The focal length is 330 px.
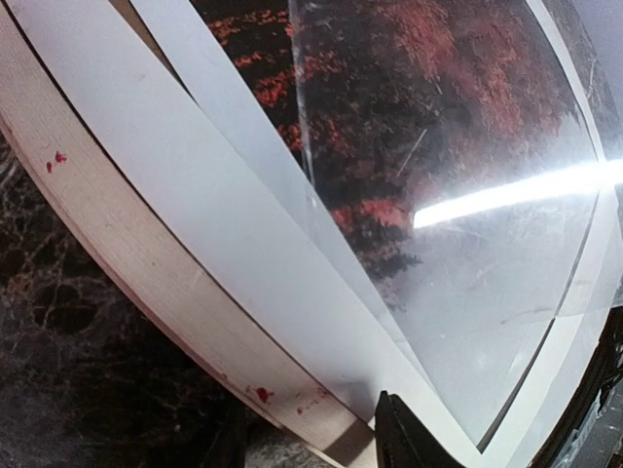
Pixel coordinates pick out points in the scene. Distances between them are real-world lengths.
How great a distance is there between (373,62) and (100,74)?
95 millimetres

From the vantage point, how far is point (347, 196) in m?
0.11

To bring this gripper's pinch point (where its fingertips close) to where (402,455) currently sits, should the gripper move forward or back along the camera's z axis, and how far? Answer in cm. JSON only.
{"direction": "back", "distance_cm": 2.8}

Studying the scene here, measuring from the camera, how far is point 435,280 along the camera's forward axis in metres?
0.12

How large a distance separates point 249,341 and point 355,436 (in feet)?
0.17

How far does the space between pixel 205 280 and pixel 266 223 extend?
0.02m

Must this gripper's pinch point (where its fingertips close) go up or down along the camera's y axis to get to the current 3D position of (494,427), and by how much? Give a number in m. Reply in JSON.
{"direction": "down", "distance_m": 0.049}

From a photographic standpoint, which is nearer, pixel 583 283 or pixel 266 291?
pixel 266 291

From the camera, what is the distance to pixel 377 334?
0.11 m

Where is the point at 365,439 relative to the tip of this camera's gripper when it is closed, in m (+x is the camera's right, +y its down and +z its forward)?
(0.019, 0.015, 0.005)

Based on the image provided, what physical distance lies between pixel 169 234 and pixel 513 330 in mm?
164

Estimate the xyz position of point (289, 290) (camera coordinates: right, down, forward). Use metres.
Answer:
(-0.004, 0.016, 0.097)

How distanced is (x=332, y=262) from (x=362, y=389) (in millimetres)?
45

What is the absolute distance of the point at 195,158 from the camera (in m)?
0.09

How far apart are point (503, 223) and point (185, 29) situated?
0.510ft

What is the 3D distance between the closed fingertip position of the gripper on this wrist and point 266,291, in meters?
0.04

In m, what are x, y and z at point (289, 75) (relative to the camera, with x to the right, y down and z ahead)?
(-0.004, -0.053, 0.102)

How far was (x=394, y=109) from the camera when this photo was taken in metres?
0.12

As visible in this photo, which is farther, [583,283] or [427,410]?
[583,283]

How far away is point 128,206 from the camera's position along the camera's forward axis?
7.6cm

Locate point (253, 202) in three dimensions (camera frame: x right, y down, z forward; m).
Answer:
(-0.014, -0.009, 0.095)

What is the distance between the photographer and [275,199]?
98 millimetres

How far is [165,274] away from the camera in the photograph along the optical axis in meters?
0.08

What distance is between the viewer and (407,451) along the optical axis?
0.06m

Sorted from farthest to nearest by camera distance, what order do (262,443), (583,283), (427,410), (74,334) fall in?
1. (583,283)
2. (427,410)
3. (262,443)
4. (74,334)

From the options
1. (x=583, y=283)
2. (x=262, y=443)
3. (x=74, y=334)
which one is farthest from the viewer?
(x=583, y=283)
